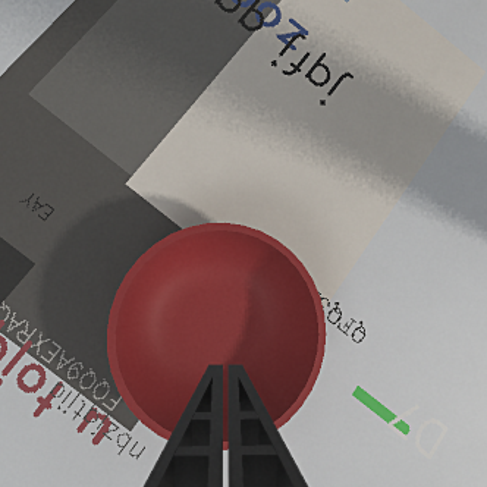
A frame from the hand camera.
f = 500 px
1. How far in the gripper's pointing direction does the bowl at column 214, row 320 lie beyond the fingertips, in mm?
approximately 95 mm
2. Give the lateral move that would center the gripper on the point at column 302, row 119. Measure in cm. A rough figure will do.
right by 4 cm
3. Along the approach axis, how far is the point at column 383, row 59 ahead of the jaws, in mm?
approximately 153 mm
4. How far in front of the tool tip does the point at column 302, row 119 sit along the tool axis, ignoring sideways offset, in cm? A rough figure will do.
approximately 14 cm
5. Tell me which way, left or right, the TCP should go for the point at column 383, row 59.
right
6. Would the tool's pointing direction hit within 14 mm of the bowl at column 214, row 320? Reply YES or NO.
NO
